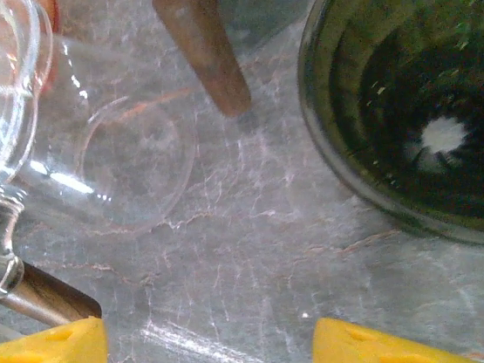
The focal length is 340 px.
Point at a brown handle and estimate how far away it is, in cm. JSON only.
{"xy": [41, 297], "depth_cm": 15.4}
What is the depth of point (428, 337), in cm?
15.3
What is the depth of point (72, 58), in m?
0.268
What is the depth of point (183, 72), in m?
0.223
